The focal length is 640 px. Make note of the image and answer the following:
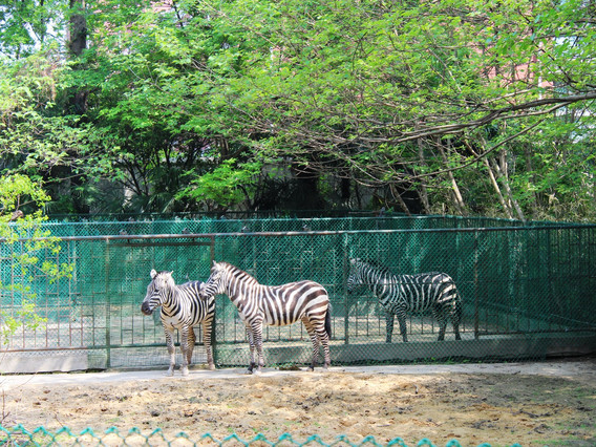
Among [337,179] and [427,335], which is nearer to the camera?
[427,335]

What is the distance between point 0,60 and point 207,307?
45.5ft

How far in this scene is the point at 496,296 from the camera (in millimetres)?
10339

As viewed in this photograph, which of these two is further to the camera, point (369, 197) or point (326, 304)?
point (369, 197)

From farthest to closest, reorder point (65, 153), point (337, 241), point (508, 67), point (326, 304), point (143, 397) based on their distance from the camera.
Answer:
point (65, 153)
point (337, 241)
point (508, 67)
point (326, 304)
point (143, 397)

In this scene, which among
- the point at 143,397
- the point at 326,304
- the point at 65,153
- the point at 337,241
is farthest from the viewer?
the point at 65,153

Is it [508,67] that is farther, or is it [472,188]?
[472,188]

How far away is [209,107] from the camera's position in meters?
14.3

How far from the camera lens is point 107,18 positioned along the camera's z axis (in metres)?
19.5

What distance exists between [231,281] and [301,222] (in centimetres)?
498

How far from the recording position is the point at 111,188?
21261 mm

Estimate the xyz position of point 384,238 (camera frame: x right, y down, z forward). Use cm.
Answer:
(183, 32, 1351)

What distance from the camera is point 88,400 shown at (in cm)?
798

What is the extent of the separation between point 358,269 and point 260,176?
30.0 ft

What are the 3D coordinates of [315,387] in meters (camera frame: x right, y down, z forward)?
(0.23, 2.21, 8.59)

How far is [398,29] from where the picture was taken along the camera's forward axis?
449 inches

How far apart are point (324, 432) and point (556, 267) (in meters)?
6.01

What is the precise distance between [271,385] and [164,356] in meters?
2.29

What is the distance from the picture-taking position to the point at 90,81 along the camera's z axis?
18.5m

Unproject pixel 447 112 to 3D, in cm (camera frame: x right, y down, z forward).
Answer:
(218, -162, 933)

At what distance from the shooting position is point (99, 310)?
1243 centimetres

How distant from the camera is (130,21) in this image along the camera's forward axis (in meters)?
19.9

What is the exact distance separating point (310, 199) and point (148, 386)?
11154mm
